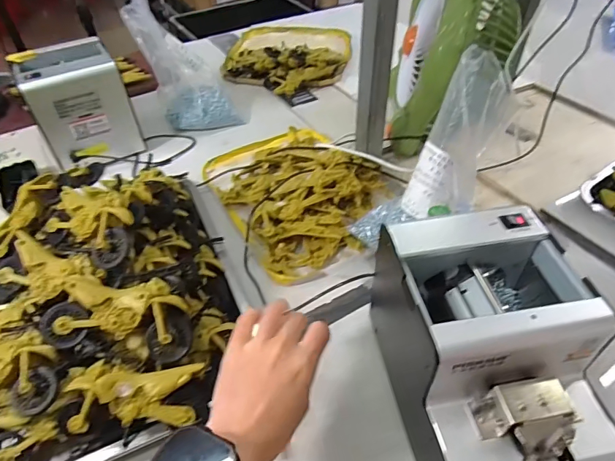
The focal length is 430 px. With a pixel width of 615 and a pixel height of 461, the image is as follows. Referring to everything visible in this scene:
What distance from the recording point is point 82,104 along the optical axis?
23.33 inches

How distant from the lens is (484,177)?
614 millimetres

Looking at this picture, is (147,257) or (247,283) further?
(247,283)

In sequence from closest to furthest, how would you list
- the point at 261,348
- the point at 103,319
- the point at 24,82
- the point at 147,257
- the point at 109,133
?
1. the point at 261,348
2. the point at 103,319
3. the point at 147,257
4. the point at 24,82
5. the point at 109,133

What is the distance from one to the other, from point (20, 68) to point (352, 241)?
529 mm

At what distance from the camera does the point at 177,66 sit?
0.672 metres

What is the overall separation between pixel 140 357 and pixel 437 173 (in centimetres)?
32.2

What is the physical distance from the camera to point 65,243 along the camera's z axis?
0.392m

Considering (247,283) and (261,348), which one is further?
(247,283)

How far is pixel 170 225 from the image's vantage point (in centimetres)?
46.6

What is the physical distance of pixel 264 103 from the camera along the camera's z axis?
758mm

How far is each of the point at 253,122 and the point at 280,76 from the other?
0.131 m

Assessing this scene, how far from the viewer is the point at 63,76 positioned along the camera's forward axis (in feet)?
1.835

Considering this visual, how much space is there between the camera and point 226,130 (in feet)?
2.330

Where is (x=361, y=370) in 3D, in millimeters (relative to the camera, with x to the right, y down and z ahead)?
(51, 132, 402)

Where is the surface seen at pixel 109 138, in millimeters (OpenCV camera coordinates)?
(-298, -139, 641)

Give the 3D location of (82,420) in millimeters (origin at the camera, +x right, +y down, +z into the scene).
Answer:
(-181, 153, 344)

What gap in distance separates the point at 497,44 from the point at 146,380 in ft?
1.810

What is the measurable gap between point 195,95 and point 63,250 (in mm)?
392

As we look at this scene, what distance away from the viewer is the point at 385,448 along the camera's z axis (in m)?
0.360

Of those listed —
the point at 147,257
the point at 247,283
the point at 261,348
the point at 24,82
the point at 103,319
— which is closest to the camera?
the point at 261,348

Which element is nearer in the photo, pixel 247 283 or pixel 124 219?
pixel 124 219

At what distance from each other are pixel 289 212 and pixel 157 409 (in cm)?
25.7
